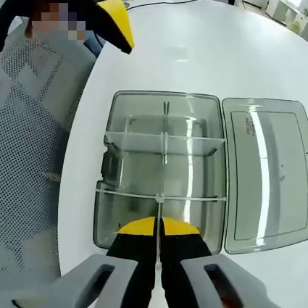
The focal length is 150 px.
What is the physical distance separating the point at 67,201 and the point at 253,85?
0.349 meters

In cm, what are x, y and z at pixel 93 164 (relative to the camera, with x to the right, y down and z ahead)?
(-7.8, 1.4, 18.5)

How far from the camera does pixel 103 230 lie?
122 mm

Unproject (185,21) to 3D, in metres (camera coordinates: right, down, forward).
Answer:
(0.085, -0.346, 0.281)

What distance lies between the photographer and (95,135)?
197 mm

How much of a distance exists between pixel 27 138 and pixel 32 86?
0.080 m

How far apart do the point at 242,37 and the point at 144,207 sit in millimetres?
444

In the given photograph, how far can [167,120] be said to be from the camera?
0.194 metres

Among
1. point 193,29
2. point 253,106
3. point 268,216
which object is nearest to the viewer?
point 268,216

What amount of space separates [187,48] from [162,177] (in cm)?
24.7

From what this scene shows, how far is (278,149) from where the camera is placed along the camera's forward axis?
0.418ft

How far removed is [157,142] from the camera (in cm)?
15.7

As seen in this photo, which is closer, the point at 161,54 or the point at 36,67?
the point at 36,67

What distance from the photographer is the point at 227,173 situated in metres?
0.126

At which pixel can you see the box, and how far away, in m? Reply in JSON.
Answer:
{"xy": [163, 169], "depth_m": 0.178}

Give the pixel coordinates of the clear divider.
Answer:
(159,199)

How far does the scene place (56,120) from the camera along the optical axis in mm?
203

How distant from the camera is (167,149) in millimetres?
174

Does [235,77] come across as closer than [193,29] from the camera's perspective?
Yes
